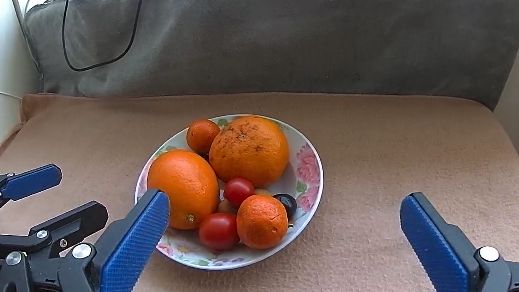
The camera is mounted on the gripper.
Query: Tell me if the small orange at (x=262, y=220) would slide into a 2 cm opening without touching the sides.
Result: no
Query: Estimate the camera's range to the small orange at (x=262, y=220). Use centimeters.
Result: 17.9 cm
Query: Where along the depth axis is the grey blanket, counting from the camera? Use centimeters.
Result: 29.5 cm
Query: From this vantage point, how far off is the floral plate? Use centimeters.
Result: 24.9 cm
